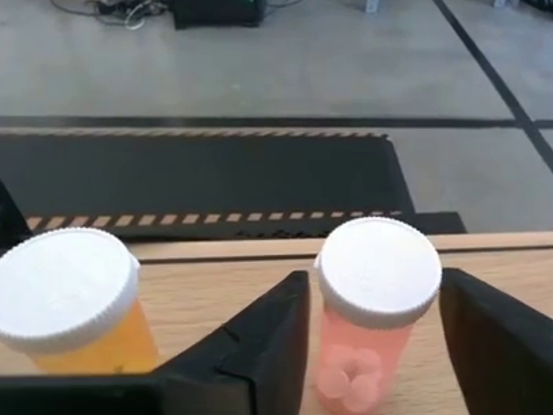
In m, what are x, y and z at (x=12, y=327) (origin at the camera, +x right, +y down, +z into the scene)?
(-0.046, 0.021, 0.083)

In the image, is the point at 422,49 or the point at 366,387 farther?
the point at 422,49

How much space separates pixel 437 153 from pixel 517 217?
40.5cm

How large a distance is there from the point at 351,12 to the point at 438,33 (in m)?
0.540

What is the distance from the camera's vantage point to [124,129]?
1.797m

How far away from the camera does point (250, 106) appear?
75.55 inches

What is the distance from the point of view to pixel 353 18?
2.581 metres

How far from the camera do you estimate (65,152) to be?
5.521 ft

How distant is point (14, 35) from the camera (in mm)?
2325

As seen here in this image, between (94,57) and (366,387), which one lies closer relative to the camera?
(366,387)

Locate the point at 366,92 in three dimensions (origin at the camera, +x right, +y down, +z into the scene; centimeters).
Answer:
(42.1, -53.3, 201.3)

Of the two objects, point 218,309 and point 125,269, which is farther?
point 218,309

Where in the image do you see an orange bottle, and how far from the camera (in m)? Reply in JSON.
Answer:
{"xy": [67, 309], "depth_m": 0.085}

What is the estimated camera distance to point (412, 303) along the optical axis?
8.8cm

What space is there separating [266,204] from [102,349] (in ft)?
4.625

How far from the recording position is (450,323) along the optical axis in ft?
0.301

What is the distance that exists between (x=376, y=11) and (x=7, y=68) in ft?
6.488

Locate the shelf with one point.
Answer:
(546, 303)

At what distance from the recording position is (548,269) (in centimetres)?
16.4
